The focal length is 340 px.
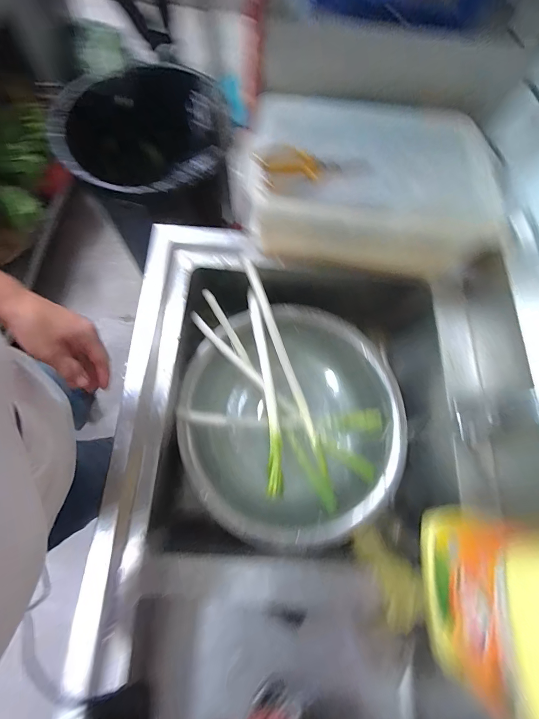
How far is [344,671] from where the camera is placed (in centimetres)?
77.3

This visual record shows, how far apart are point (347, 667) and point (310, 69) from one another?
123.1cm

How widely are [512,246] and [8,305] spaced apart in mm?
744

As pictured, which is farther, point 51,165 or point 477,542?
point 51,165

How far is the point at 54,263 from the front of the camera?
140.7cm

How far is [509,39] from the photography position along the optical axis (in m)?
0.574

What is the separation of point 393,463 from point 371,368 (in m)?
0.197

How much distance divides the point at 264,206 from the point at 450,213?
0.333 metres

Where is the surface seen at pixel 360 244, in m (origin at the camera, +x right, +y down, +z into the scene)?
(0.162, -0.212, 0.600)

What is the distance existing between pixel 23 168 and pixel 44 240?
0.250m

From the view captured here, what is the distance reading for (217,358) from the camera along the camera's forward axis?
0.932m

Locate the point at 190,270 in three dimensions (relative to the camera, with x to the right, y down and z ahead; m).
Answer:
(-0.170, -0.194, 0.691)

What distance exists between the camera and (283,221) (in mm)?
567

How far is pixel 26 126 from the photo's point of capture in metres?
0.987

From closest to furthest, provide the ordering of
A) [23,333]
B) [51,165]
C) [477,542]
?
1. [23,333]
2. [477,542]
3. [51,165]

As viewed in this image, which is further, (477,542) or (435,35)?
(435,35)

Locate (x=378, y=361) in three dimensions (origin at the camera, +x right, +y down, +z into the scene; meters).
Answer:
(0.250, -0.004, 0.813)

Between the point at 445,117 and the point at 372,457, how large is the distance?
710 millimetres

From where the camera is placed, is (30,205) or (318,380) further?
(30,205)

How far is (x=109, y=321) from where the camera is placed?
4.846 feet

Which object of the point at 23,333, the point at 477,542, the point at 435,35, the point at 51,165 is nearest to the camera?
the point at 23,333

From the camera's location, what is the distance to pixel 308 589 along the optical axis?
1.867ft

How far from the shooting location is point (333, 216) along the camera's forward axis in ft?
1.799
